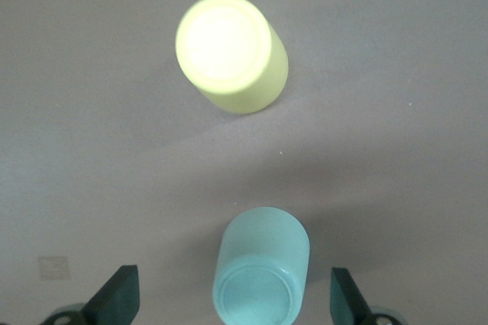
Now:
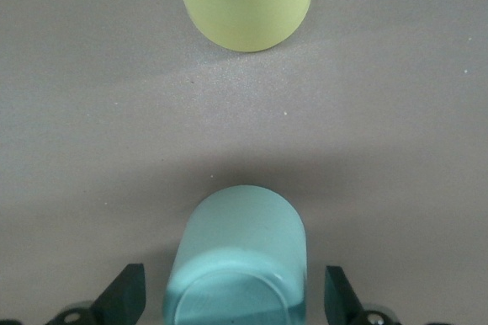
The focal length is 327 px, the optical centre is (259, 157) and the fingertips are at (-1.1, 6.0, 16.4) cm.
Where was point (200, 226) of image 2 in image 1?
[230, 240]
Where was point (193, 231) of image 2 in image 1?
[226, 243]
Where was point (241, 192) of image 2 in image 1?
[257, 212]
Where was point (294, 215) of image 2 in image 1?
[297, 225]
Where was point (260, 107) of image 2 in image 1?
[262, 150]
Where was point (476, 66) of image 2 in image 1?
[417, 99]
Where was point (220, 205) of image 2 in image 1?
[242, 223]
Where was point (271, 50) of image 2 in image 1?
[264, 109]
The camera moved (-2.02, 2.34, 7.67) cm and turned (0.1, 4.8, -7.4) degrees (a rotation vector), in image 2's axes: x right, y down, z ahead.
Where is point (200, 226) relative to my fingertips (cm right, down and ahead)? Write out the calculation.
In image 1: (230, 240)
Lens distortion: small
Corrected for the turn = (230, 240) rotated by (-0.1, -4.8, 7.4) degrees = (191, 235)
Parallax in x = 191 - 200 = -9 px, too small to triangulate
Depth ≈ 15.9 cm
Right of the camera = (x - centre x) · depth / focal length = (200 - 259) · 15.9 / 327 = -2.9 cm
Down from the camera = (y - centre y) · depth / focal length = (226 - 157) · 15.9 / 327 = 3.4 cm
Offset = (right, down, depth) - fingertips = (-2.9, 3.4, 15.9) - (-1.1, 6.0, 16.4) = (-1.8, -2.6, -0.5) cm
Between the fingers? no
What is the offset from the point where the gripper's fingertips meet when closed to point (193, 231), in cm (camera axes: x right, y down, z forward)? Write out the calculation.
In image 1: (226, 243)
Lens distortion: small
Corrected for the turn = (226, 243) rotated by (-0.1, -4.8, 7.4) degrees = (187, 238)
Parallax in y = 238 - 231 = 7 px, too small to triangulate
Depth ≈ 16.2 cm
Right of the camera = (x - centre x) · depth / focal length = (193 - 259) · 16.2 / 327 = -3.3 cm
Down from the camera = (y - centre y) · depth / focal length = (231 - 157) · 16.2 / 327 = 3.7 cm
Offset = (right, down, depth) - fingertips = (-3.3, 3.7, 16.2) - (-1.1, 6.0, 16.4) = (-2.2, -2.3, -0.2) cm
Between the fingers? no
